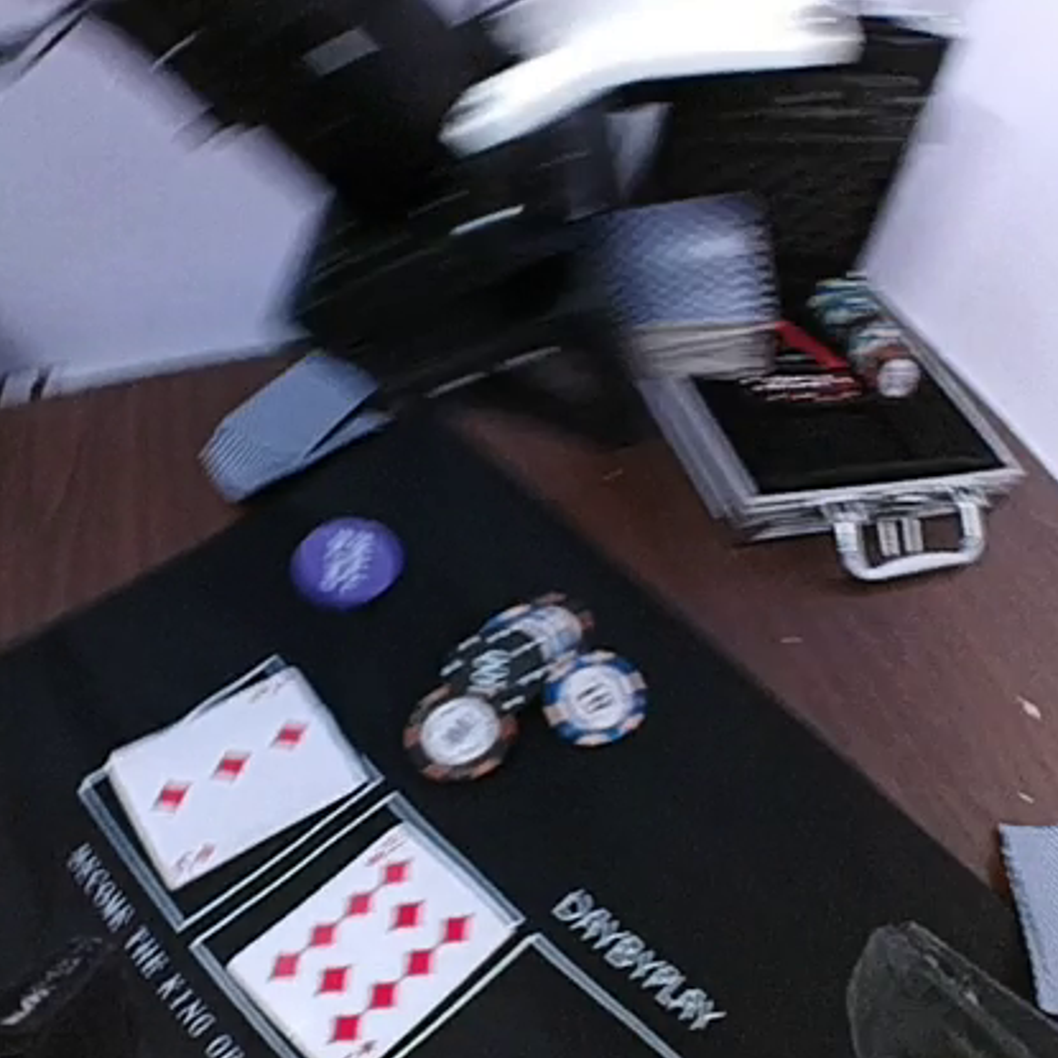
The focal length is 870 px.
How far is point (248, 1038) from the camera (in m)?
0.252
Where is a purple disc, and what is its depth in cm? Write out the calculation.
Pixel: (347, 564)
Edge pixels: (291, 563), (401, 563)
Apparent span = 401 - 291 = 110 px
Real span ~ 5.0 cm
Distance = focal length * real span / apparent span = 870 * 5.0 / 110 = 39.5 cm
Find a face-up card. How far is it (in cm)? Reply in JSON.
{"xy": [363, 959], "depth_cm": 27.6}
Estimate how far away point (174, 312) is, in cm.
54.1
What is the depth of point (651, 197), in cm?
50.9
